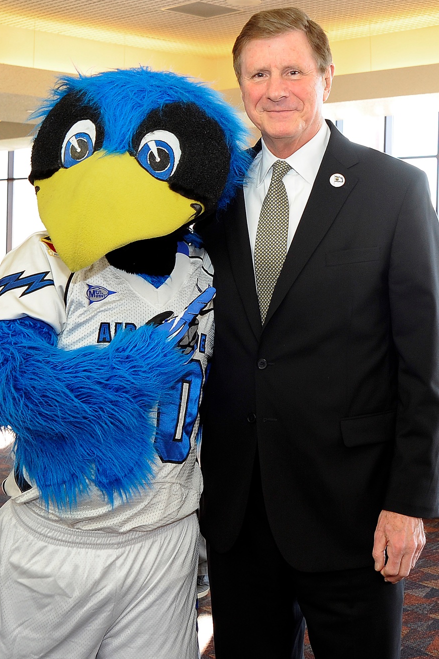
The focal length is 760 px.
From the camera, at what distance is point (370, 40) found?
749 cm

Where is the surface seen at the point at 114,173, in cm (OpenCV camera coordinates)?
(-19, -28, 133)

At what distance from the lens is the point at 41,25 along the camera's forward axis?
23.7 feet

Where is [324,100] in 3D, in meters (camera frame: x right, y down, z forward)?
(0.25, -0.56, 1.83)

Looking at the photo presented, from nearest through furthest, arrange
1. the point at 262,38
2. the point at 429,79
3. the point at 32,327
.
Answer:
the point at 32,327 < the point at 262,38 < the point at 429,79

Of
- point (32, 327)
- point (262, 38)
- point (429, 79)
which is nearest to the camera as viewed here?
point (32, 327)

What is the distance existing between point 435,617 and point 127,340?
2322mm

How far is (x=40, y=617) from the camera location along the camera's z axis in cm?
138

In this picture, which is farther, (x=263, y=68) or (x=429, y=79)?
(x=429, y=79)

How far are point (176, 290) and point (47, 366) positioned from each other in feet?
1.10

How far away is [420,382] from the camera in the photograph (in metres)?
1.50

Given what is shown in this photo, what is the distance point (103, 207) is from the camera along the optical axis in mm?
1304

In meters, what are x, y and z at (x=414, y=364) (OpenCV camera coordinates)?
(0.39, 0.07, 1.50)

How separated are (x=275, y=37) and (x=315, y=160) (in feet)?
0.92

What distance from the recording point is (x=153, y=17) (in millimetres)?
6802

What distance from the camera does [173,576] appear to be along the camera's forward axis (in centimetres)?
144

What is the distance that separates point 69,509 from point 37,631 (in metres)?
0.23

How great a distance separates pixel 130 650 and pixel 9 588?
0.25 metres

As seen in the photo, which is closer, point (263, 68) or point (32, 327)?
point (32, 327)

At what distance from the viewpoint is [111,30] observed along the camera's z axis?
7.24 metres

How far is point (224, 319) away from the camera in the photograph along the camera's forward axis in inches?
63.2

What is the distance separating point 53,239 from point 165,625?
0.74m

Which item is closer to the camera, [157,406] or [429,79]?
[157,406]
